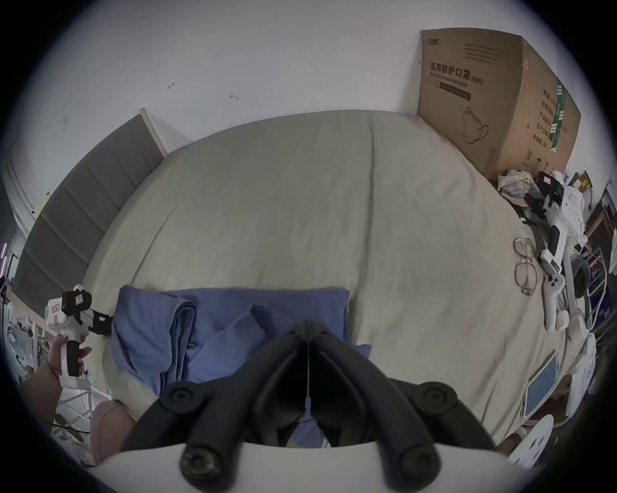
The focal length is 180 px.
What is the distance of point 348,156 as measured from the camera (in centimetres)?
42.3

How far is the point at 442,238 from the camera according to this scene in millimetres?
255

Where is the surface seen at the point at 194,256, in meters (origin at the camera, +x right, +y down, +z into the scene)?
(-0.215, 0.018, 0.302)

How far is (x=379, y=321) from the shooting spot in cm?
20.2

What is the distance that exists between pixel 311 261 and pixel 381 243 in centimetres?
11.1

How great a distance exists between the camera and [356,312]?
8.40 inches

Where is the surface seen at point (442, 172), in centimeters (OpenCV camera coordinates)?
(34.3, -19.1, 36.0)

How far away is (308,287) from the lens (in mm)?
242

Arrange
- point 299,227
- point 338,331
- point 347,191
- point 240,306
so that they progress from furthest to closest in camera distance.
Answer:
point 347,191
point 299,227
point 240,306
point 338,331

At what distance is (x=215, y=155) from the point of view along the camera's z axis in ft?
1.88

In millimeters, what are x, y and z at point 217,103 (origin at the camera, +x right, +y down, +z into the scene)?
(-469, -741, 672)

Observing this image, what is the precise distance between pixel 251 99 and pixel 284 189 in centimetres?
72.0

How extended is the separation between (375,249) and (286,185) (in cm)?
23.3

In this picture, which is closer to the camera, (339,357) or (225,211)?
(339,357)

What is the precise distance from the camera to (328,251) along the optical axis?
10.65 inches

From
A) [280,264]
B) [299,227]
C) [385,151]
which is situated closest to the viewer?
[280,264]

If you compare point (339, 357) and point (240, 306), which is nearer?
point (339, 357)

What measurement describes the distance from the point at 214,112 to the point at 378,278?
107.5 cm

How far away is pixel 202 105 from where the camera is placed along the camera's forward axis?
0.67 m

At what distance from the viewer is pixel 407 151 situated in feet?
1.40

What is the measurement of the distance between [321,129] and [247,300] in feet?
1.98

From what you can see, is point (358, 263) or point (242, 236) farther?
point (242, 236)

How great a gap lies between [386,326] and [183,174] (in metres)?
0.75
